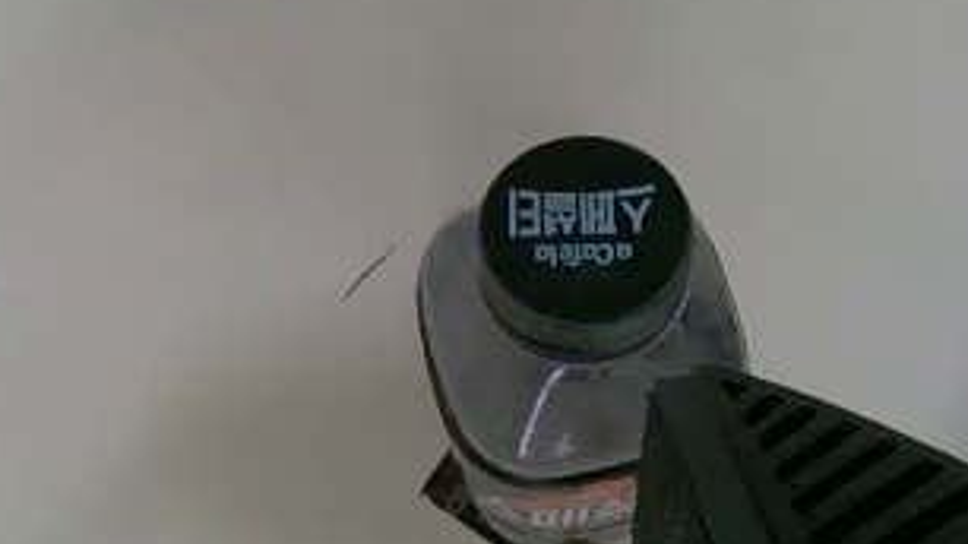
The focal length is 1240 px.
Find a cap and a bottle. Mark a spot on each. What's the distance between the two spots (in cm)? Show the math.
Cap: pixel (583, 219), depth ~ 21.9 cm
Bottle: pixel (567, 292), depth ~ 21.5 cm
Gap in the image plane ~ 1.3 cm
Depth gap = 21.9 - 21.5 = 0.4 cm
Straight-line distance = sqrt(gap in the image plane**2 + depth gap**2) = sqrt(1.3**2 + 0.4**2) = 1.4 cm
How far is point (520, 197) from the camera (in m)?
0.22
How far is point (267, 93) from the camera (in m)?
0.44
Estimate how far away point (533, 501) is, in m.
0.27
